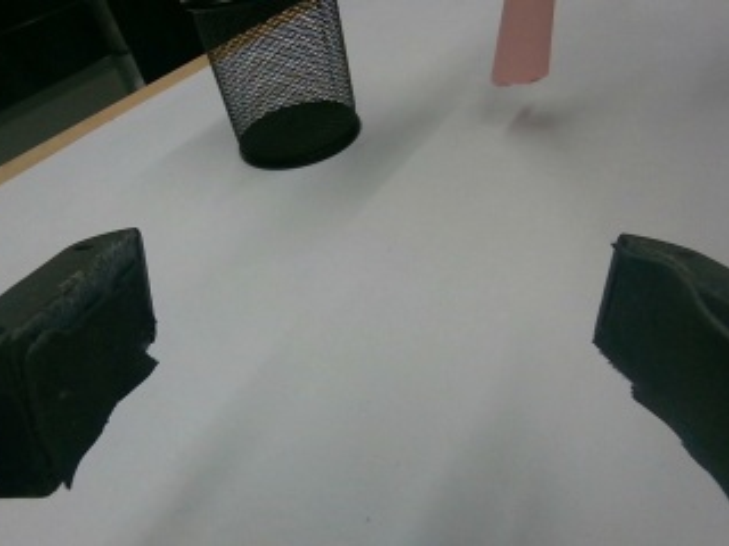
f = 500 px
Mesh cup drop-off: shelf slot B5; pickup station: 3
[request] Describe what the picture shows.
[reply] Two worn, dark gripper fingers reach over a white surface, with a black mesh container at the upper left and part of a flat pink object at the upper right.
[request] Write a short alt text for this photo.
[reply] A black mesh cup and a pink object sit beyond two dark gripper fingers over a white surface.
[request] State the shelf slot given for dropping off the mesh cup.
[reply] Shelf slot B5
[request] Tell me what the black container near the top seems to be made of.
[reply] It seems to be made of black metal mesh.
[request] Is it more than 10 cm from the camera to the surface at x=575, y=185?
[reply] Yes
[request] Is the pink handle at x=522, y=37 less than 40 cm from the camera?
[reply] Yes
